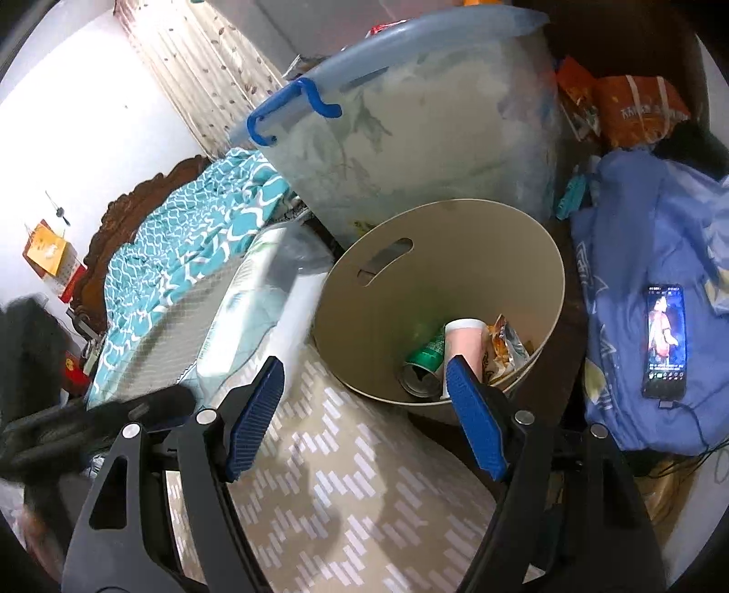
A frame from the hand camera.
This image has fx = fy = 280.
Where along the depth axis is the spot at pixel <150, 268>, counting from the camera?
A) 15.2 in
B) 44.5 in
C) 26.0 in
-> B) 44.5 in
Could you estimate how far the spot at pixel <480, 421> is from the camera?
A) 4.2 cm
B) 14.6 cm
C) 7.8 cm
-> C) 7.8 cm
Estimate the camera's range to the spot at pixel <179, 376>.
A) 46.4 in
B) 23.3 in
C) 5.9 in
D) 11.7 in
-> D) 11.7 in
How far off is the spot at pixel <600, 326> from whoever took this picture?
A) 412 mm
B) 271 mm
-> B) 271 mm
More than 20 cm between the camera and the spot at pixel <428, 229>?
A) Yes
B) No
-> A) Yes
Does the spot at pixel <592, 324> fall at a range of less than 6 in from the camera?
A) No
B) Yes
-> A) No
